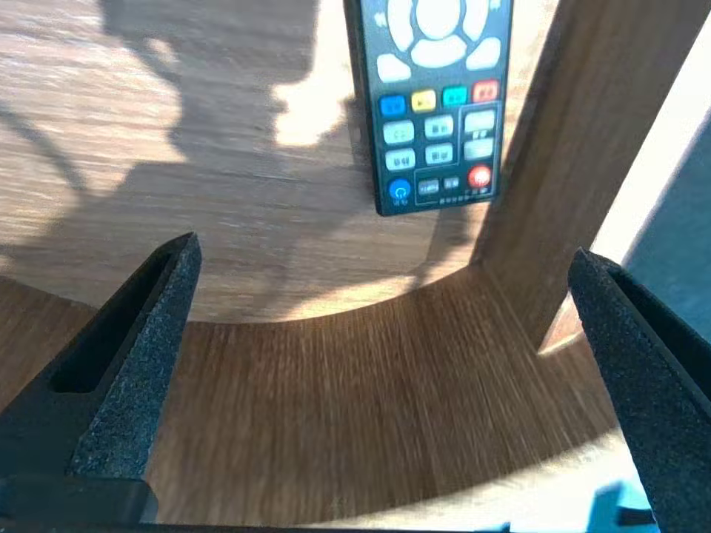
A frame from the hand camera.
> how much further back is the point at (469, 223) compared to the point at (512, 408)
5.0 cm
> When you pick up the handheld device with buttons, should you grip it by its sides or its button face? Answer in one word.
Sides
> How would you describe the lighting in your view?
Strong, bright light falls across the scene and casts distinct shadows on the wood.
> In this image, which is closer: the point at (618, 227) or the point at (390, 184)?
the point at (618, 227)
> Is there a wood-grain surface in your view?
Yes, there is a wood-grain surface in view.
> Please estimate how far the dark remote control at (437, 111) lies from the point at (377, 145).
2.5 cm
